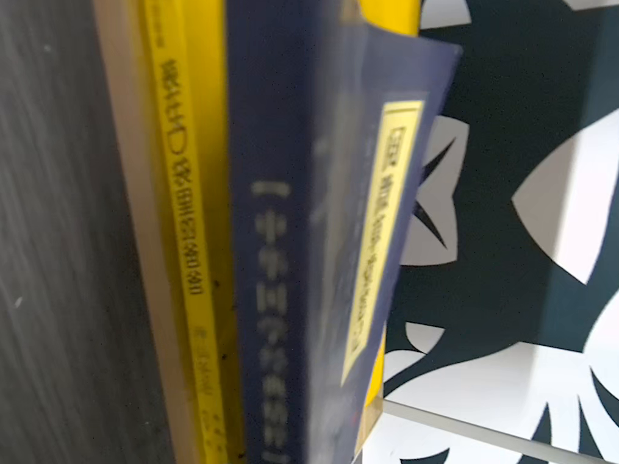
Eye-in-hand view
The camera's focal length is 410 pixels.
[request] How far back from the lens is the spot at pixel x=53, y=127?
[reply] 12.6 centimeters
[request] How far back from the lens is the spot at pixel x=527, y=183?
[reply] 32.8 centimeters
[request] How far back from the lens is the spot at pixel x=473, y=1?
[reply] 31.9 centimeters
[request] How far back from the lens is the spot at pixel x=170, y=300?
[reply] 12.1 centimeters
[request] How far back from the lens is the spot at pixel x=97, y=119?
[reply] 13.7 centimeters
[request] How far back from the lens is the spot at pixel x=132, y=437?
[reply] 15.5 centimeters
